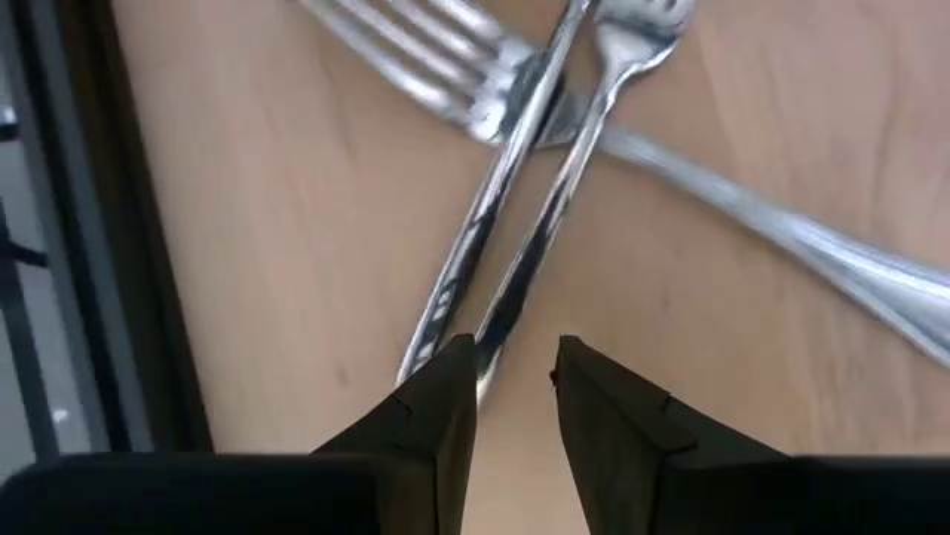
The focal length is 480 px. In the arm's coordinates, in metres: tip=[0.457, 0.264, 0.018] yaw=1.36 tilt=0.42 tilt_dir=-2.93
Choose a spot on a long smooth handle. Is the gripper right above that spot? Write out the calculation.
Long smooth handle: pixel (901, 290)
Going straight down, the gripper lands at: (529, 348)
Gap right in the image ≈ 0.087 m
Gap up in the image ≈ 0.015 m
Image right, in the arm's axes = (cos(yaw), sin(yaw)) = (cos(1.36), sin(1.36)) = (0.209, 0.978)
Image up, in the arm's axes = (-sin(yaw), cos(yaw)) = (-0.978, 0.209)
Move = gap right × image right + gap up × image up = 0.087 × (0.209, 0.978) + 0.015 × (-0.978, 0.209) = (0.004, 0.088) m
Target = tip + move = (0.457, 0.264) + (0.004, 0.088) = (0.461, 0.352) m
Length of the move = √(0.004² + 0.088²) = 0.088 m
Lined up (within 0.02 m)? 0.088 ≥ 0.02, so no
